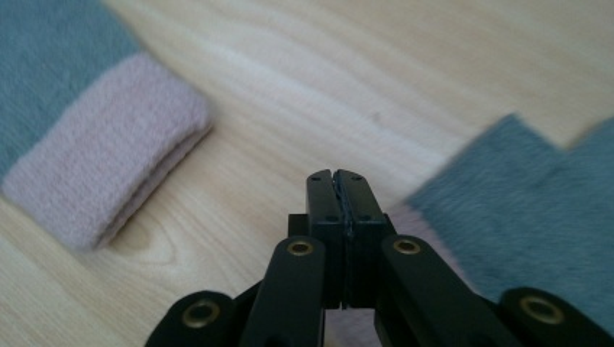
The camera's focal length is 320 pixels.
### Pixel <368, 195> and pixel <461, 39>: how much farther off is the second one, in cm? No need to be exact.
7 centimeters.

### Who's farther from the camera here, the pink cuff at <109, 152> or pixel <312, 97>?
Pixel <312, 97>.

### Is pixel <480, 213> more distant from the camera than 20 centimeters? Write 1 for yes and 0 for no.
0

### What's the camera's distance to pixel <239, 90>, in cm? No need to be exact.
15 centimeters.

